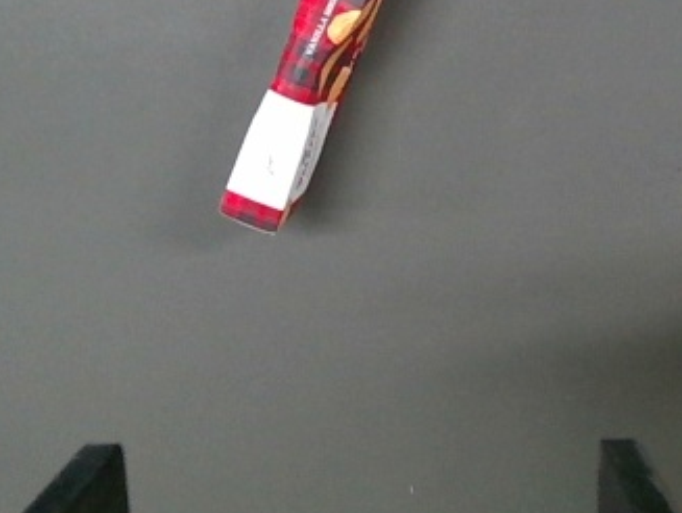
Prompt: what is distance of point (547,322) to the camera
Response: About 24.9 in.

Prompt: how far is it point (1,368) to point (213,359)
Response: About 6.8 in.

Prompt: Distance from camera to point (484,297): does it exceed 20 in?
Response: Yes.

Prompt: Checking: how far is point (351,105) from point (257,3)?
Response: About 4.0 in.

Prompt: How far is point (547,322) away from point (484,297)?
Response: About 2.1 in.

Prompt: What's the distance to point (351,105) from the camera position?
Response: About 23.9 in.

Prompt: Estimate depth: point (1,368).
Response: About 26.9 in.

